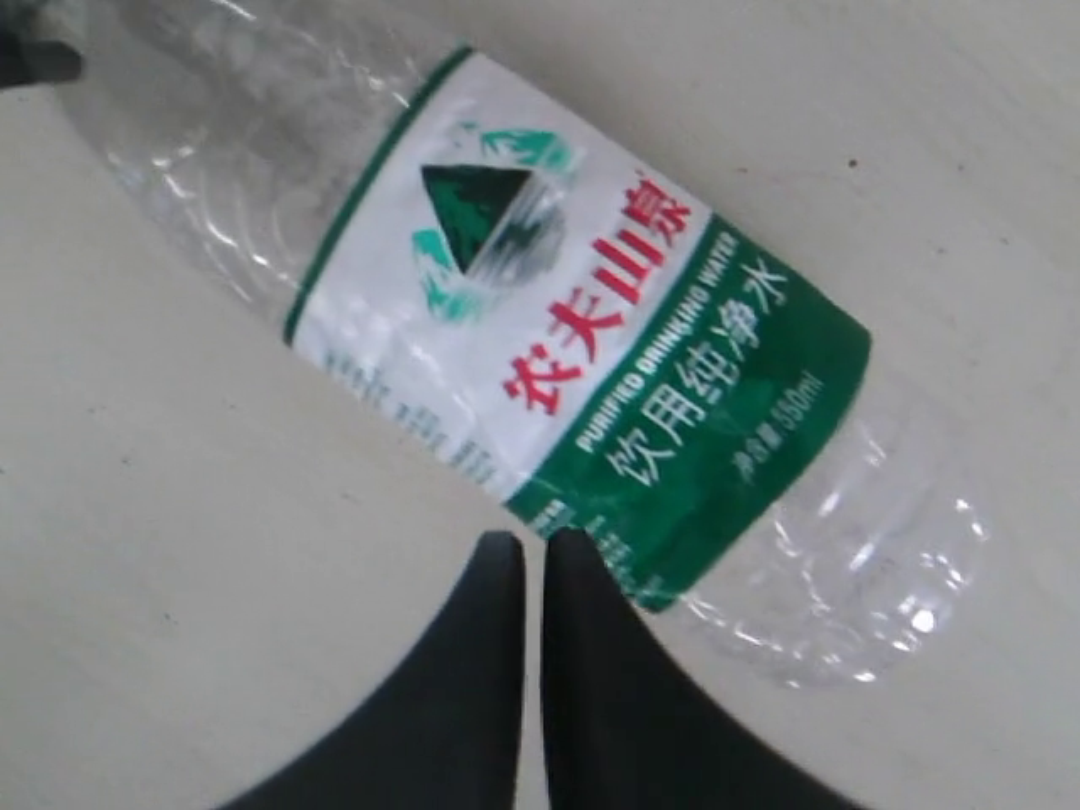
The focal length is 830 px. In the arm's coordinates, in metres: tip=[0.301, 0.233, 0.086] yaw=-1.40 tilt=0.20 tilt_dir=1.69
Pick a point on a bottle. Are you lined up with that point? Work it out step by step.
Bottle: at (593, 336)
Spot straight below the gripper: (576, 466)
Gap right in the picture ≈ 0.002 m
Gap up in the picture ≈ 0.026 m
Picture right, in the arm's axes = (cos(yaw), sin(yaw)) = (cos(-1.40), sin(-1.40)) = (0.170, -0.985)
Picture up, in the arm's axes = (-sin(yaw), cos(yaw)) = (0.985, 0.170)
Move = gap right * picture right + gap up * picture up = 0.002 * (0.170, -0.985) + 0.026 * (0.985, 0.170) = (0.026, 0.002) m
New position = tip + move = (0.301, 0.233) + (0.026, 0.002) = (0.327, 0.235) m
Length of the move = sqrt(0.026^2 + 0.002^2) = 0.026 m
Lined up (within 0.02 m)? 0.026 >= 0.02, so no
